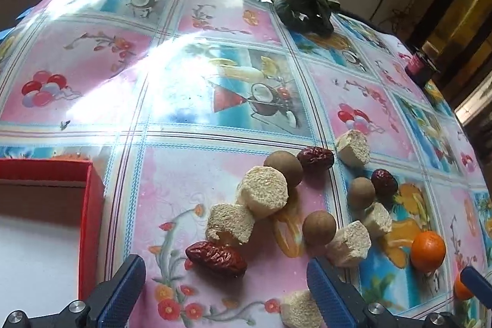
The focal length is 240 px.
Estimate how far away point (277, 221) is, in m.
0.148
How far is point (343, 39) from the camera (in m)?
0.302
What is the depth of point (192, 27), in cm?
22.3
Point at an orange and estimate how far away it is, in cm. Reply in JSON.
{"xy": [427, 251], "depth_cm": 13.3}
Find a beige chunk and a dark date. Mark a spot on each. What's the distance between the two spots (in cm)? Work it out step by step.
Beige chunk: pixel (262, 190), depth ≈ 12.5 cm
Dark date: pixel (223, 260), depth ≈ 11.9 cm
Difference across the image ≈ 4.1 cm
Depth difference = 12.5 − 11.9 = 0.6 cm
Straight-line distance = √(difference across the image² + depth difference²) = √(4.1² + 0.6²) = 4.1 cm
